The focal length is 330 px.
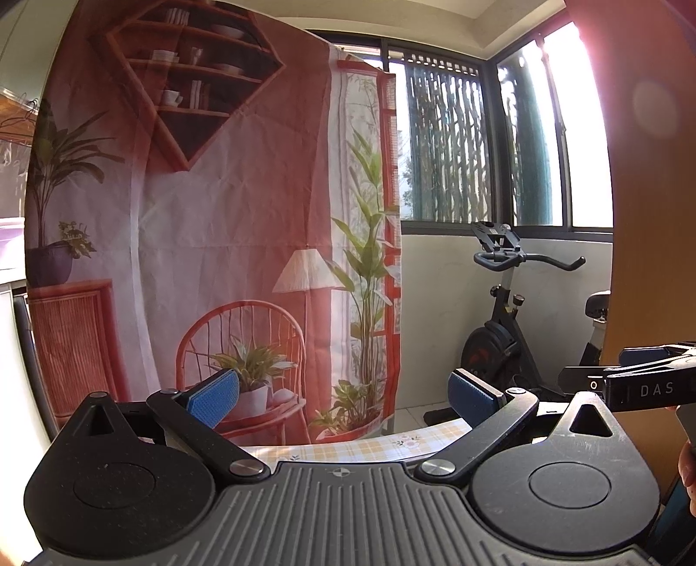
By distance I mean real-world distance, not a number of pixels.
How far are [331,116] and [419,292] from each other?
104.6 cm

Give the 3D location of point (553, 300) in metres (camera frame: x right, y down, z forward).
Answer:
(1.027, 0.026, 1.337)

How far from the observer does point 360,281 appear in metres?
1.14

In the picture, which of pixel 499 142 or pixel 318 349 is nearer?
pixel 318 349

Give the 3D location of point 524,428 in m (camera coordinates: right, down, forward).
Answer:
(0.052, 0.038, 0.077)

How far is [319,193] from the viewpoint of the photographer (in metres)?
0.97

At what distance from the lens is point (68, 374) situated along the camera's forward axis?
0.51 meters

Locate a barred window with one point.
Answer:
[448,144]

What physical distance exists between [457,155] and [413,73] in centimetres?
61.3

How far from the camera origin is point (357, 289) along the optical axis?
44.72 inches

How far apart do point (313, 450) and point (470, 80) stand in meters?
2.26

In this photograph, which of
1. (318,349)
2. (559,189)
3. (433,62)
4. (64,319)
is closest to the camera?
(64,319)

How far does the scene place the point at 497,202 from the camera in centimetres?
183.6

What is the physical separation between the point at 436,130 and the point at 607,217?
112.6 centimetres

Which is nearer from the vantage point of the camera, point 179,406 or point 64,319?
point 179,406

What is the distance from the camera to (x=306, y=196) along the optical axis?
933 millimetres

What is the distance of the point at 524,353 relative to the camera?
1238 millimetres

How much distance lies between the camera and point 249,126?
765 mm
